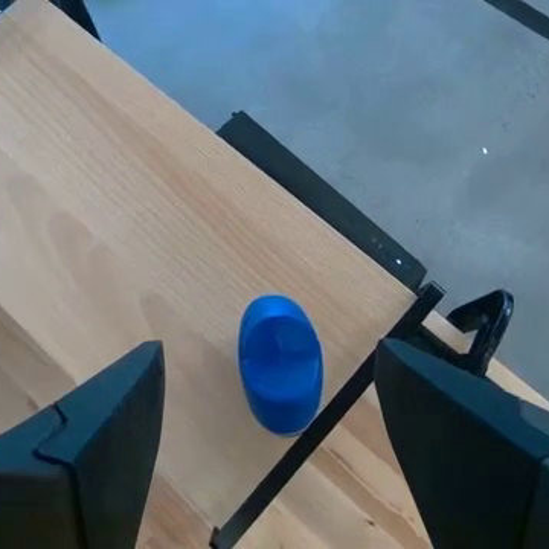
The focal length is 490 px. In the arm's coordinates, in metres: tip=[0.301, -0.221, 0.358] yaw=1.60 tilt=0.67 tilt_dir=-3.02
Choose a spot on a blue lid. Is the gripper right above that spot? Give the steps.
Blue lid: pixel (279, 356)
Spot straight below the gripper: (272, 397)
Error right in the image ~ 0.004 m
Error up in the image ~ 0.019 m
Image right, in the arm's axes = (cos(yaw), sin(yaw)) = (cos(1.60), sin(1.60)) = (-0.029, 1.000)
Image up, in the arm's axes = (-sin(yaw), cos(yaw)) = (-1.000, -0.029)
Move = error right * image right + error up * image up = 0.004 * (-0.029, 1.000) + 0.019 * (-1.000, -0.029) = (-0.019, 0.003) m
Goal = tip + move = (0.301, -0.221) + (-0.019, 0.003) = (0.282, -0.218) m
Length of the move = sqrt((-0.019)**2 + 0.003**2) = 0.019 m
Lined up (within 0.02 m)? 0.019 < 0.02, so yes
